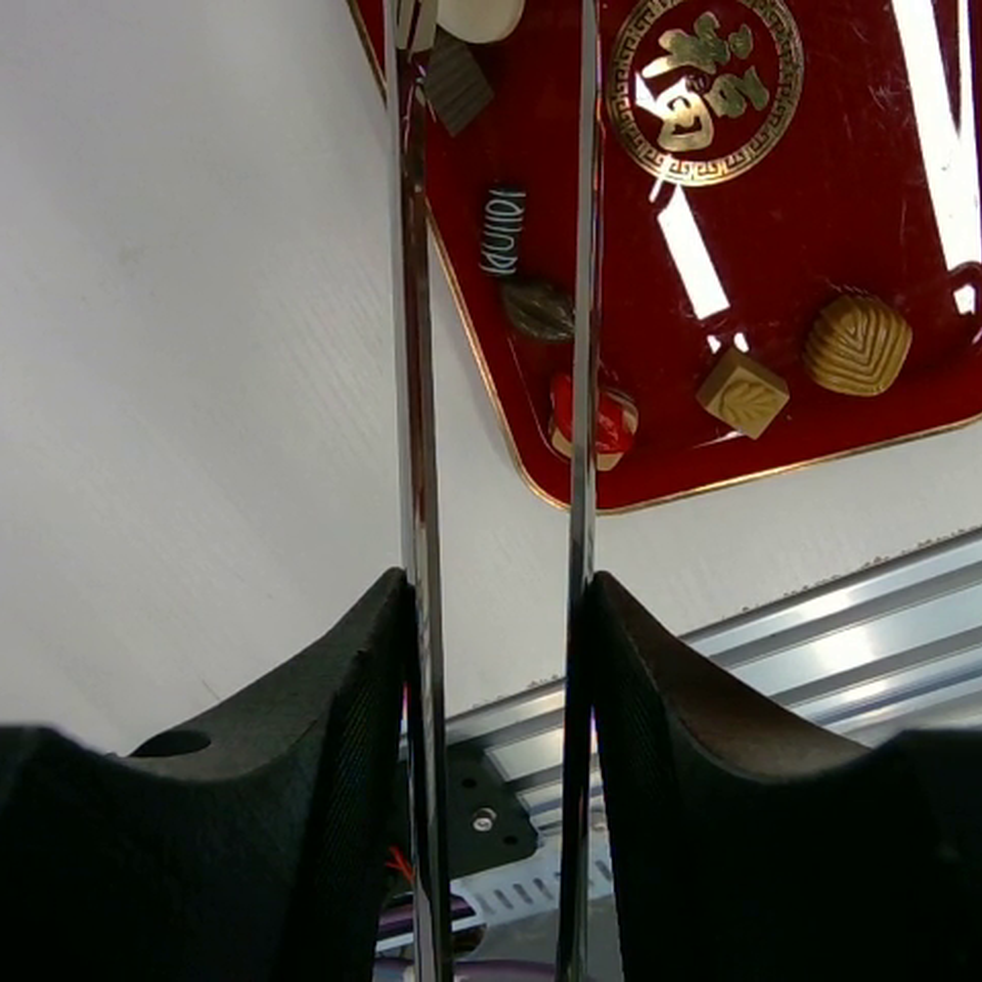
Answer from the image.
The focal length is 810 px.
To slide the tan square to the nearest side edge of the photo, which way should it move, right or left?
right

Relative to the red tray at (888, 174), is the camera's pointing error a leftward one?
yes

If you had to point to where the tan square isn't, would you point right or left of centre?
left

